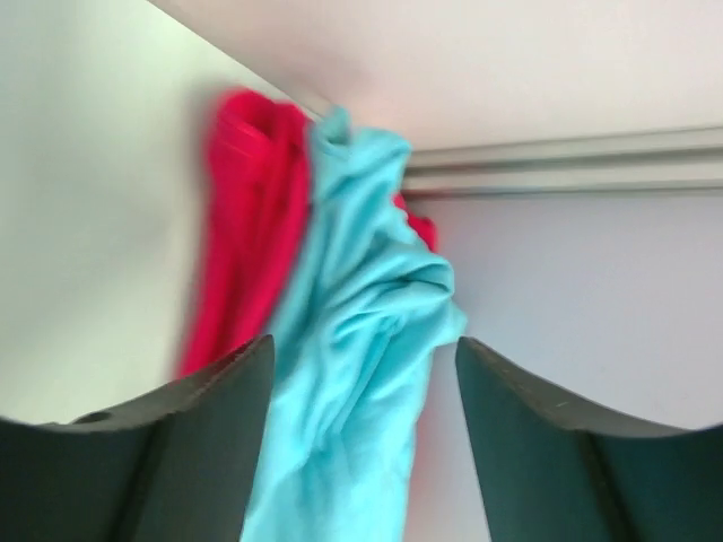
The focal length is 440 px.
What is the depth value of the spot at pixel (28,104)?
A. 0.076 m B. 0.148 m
B
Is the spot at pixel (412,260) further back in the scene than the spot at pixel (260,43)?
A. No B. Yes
B
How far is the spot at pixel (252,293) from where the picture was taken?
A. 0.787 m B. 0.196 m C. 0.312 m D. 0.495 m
B
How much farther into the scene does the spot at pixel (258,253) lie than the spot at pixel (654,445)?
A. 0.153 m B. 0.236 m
A
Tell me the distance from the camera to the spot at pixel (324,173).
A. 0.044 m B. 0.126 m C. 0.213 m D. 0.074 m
C
